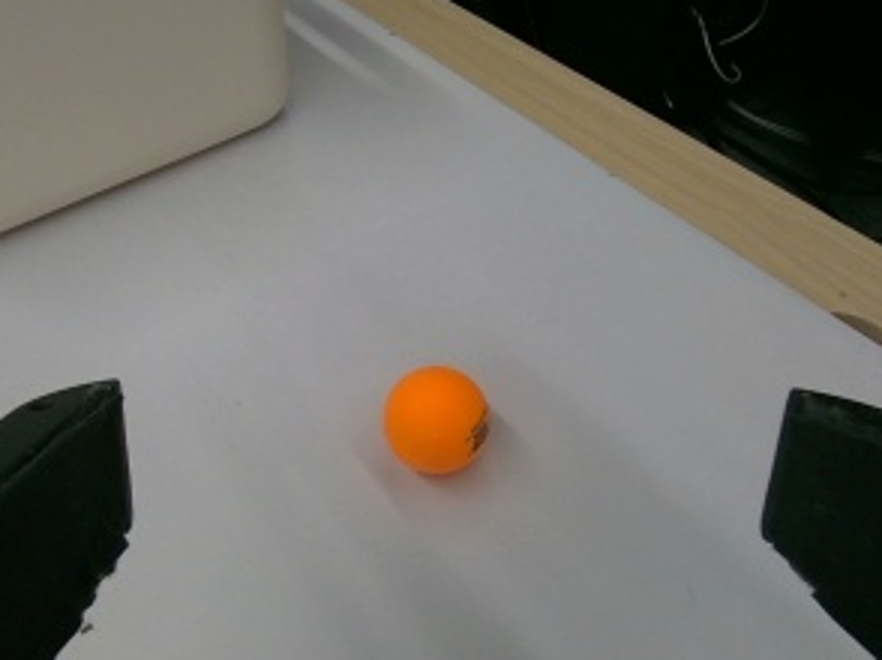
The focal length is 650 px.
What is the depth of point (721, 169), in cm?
38.7
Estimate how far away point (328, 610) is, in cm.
22.0
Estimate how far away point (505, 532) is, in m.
0.23
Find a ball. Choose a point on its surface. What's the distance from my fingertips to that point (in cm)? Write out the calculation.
Where the fingertips would meet: at (431, 391), depth ≈ 11.2 cm
Ball: at (436, 418), depth ≈ 22.8 cm
Ahead = object depth - fingertip depth = 22.8 - 11.2 = 11.6 cm
Right of the fingertips ≈ 1.1 cm
Down from the fingertips ≈ 1.6 cm
Straight-line distance = sqrt(ahead^2 + right^2 + down^2) = sqrt(11.6^2 + 1.1^2 + 1.6^2) = 11.8 cm
